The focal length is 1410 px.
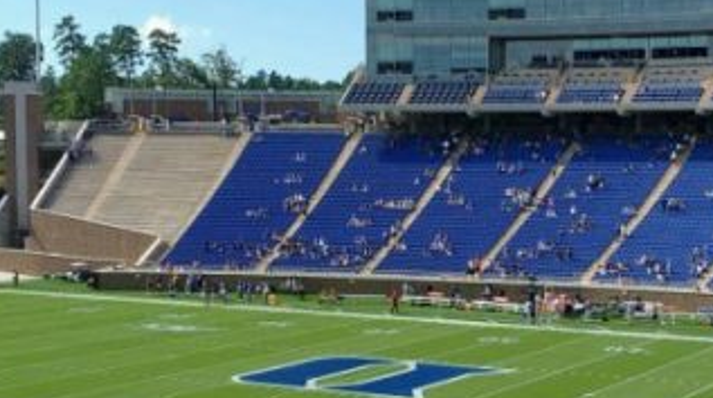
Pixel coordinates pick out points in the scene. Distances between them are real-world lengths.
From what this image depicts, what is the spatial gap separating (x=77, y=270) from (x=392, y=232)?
15.9m

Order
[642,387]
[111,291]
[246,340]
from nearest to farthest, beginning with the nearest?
[642,387], [246,340], [111,291]

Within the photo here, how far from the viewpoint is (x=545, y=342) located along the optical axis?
4937 cm

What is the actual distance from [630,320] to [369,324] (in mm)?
10604

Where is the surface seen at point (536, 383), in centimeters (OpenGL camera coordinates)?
(527, -540, -4088)

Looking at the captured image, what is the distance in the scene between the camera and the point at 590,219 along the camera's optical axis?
6641 centimetres

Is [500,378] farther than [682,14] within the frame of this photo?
No

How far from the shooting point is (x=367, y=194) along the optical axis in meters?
74.4

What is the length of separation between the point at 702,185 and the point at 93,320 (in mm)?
29242

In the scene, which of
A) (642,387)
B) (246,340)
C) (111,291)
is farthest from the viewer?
(111,291)

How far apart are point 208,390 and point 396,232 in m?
30.5

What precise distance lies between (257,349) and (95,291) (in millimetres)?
22458

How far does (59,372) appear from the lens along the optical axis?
144ft

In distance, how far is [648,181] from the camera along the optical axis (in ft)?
225

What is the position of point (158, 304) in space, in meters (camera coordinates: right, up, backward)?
(-8.53, -4.60, -62.01)

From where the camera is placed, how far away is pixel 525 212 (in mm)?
68626

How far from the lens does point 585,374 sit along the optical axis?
139ft

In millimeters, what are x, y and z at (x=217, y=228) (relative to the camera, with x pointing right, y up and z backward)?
(-7177, -1538, -74071)

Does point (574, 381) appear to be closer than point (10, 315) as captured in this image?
Yes

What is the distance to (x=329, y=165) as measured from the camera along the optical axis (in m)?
78.2

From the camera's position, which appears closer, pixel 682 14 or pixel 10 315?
pixel 10 315

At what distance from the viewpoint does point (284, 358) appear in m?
45.9

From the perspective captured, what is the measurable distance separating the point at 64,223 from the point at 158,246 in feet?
27.9
